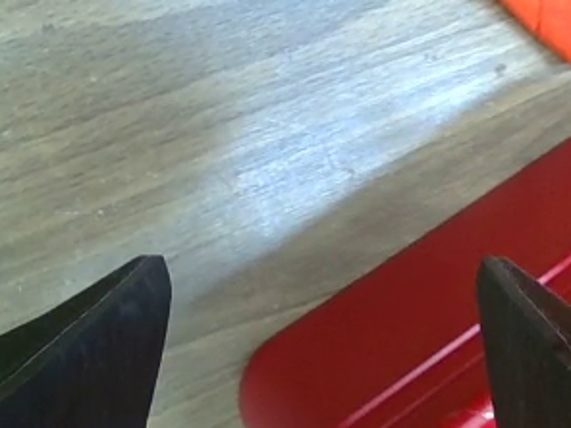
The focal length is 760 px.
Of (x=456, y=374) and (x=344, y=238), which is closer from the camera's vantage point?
(x=456, y=374)

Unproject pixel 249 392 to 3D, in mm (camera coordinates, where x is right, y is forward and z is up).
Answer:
(-10, 218, -50)

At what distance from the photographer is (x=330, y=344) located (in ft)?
0.687

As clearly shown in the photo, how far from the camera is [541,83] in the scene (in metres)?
0.240

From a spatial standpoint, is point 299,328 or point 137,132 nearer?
point 137,132

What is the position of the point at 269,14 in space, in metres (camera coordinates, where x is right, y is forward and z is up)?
(-0.004, 0.204, 0.054)

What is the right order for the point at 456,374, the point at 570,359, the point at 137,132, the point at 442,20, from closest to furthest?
the point at 570,359 < the point at 456,374 < the point at 137,132 < the point at 442,20

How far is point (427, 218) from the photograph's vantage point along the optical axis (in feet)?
0.782

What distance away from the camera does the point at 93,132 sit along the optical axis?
0.197 meters

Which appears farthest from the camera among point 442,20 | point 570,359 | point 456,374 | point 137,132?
point 442,20

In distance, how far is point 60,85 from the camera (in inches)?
7.55

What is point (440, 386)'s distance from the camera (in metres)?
0.180

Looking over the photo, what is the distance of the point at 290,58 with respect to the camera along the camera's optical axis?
0.210 metres

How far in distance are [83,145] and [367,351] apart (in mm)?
91

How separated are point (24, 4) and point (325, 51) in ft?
0.259

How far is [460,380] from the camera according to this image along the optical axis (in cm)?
17.9

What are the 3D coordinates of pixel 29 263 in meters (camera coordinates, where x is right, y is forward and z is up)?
(-0.065, 0.201, -0.012)

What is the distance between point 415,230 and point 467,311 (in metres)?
0.047

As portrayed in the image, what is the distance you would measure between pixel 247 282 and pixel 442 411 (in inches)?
2.84

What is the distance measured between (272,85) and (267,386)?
0.272ft

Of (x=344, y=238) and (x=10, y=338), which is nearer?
(x=10, y=338)

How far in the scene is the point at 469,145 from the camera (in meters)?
0.237

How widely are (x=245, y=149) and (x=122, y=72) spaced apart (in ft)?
0.129
